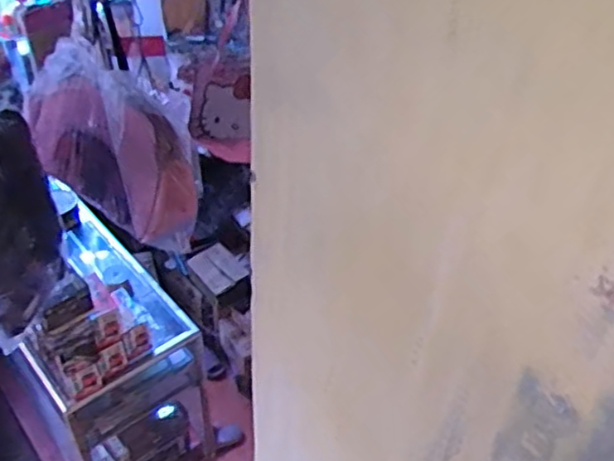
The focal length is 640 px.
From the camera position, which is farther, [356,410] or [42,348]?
[42,348]

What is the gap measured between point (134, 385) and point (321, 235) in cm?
186.5

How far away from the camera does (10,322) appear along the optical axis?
1316 millimetres

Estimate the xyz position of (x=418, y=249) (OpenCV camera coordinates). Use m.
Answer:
(0.055, 0.010, 0.319)

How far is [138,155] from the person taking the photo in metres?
1.22

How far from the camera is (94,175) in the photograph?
1418 millimetres

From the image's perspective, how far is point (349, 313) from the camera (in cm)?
38.8

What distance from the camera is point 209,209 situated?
294.0cm

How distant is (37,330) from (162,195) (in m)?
0.65

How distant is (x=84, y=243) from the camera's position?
2.54m

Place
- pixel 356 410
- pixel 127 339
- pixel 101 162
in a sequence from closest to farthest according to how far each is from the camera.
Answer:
pixel 356 410 < pixel 101 162 < pixel 127 339

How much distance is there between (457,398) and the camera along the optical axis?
34.1cm

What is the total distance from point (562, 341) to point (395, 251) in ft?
0.32

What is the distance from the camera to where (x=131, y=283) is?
2241 millimetres

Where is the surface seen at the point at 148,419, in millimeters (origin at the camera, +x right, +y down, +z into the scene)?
(-588, 703, 2368)

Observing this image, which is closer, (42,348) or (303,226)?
(303,226)

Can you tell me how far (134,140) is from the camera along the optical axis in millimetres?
1208

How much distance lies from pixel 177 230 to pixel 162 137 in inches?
8.08

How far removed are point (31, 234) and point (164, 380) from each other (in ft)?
3.45

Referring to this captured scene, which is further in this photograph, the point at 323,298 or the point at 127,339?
the point at 127,339

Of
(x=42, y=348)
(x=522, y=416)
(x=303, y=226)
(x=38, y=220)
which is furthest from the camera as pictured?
(x=42, y=348)

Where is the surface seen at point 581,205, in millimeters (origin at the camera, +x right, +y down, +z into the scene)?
(102, -9, 237)

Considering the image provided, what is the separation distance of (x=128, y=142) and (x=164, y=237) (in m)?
0.23
